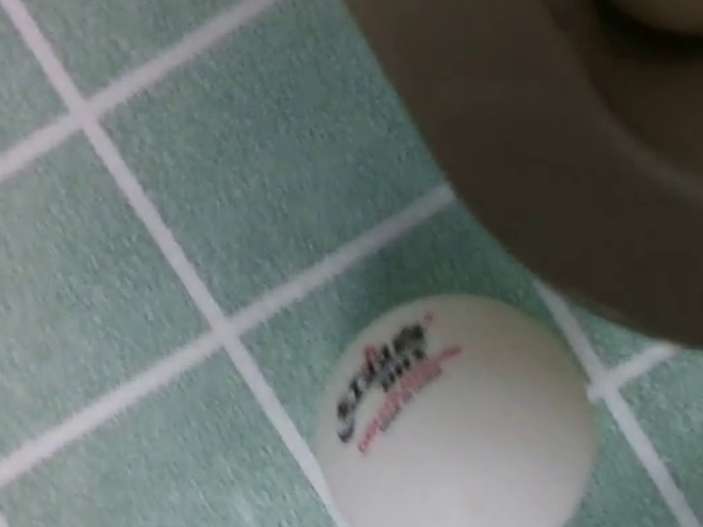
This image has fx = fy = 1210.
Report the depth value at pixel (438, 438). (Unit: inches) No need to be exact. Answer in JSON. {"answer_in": 6}
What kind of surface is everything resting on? A green surface with white grid lines
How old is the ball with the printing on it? The photo can't tell me how old it is.
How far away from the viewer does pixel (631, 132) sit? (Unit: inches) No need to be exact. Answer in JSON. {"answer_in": 4}
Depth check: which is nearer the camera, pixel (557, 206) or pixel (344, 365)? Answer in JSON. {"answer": "pixel (557, 206)"}
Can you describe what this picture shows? A white ball with black and red printing sits on a green surface with white grid lines, next to the curved rim of a brownish-grey object.
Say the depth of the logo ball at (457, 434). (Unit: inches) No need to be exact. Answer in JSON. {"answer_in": 6}
